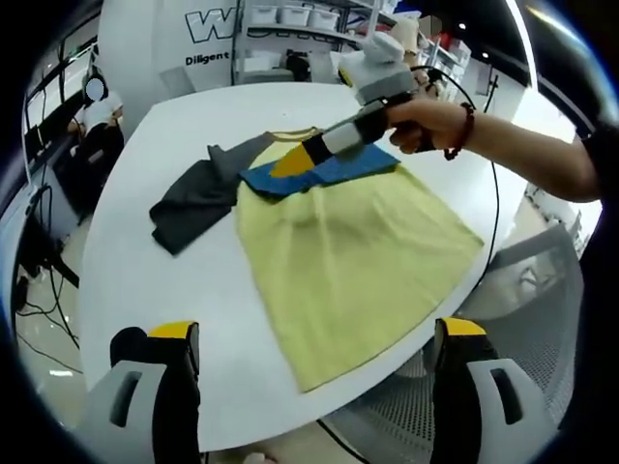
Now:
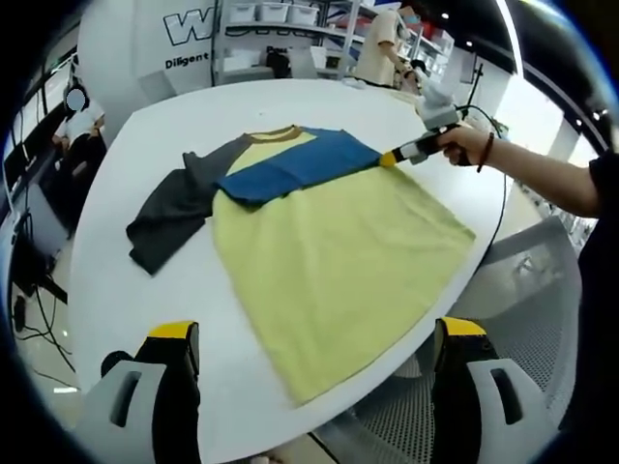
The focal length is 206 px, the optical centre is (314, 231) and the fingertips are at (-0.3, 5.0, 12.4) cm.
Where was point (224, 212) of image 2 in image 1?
[247, 202]
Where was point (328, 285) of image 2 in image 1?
[343, 277]
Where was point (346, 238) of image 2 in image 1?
[362, 234]
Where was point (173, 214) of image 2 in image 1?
[197, 200]
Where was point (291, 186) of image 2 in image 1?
[311, 182]
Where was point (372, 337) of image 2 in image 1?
[382, 330]
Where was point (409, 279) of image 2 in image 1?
[420, 277]
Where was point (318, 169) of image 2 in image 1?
[338, 169]
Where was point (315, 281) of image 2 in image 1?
[331, 273]
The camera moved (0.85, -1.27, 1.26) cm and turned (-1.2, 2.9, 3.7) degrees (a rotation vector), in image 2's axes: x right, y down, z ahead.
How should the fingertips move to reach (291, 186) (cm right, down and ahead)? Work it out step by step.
Same point in image 1: (311, 182)
Lens distortion: small
Without the rotation = (311, 182) rotated by (1.2, -2.9, -3.7) degrees = (297, 178)
Parallax in y = 178 - 186 = -8 px, too small to triangulate
Depth: about 29.0 cm
Right of the camera: about -3.3 cm
Down from the camera: about -6.6 cm
Offset = (right, down, depth) - fingertips = (-3.3, -6.6, 29.0) - (-0.3, 5.0, 12.4) = (-3.0, -11.6, 16.6) cm
Between the fingers? no
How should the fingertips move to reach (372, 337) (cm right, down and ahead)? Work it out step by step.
Same point in image 1: (382, 330)
Lens distortion: too large to triangulate
Depth: about 17.9 cm
Right of the camera: about 5.8 cm
Down from the camera: about 10.5 cm
Offset = (right, down, depth) - fingertips = (5.8, 10.5, 17.9) - (-0.3, 5.0, 12.4) = (6.1, 5.5, 5.5) cm
Between the fingers? no
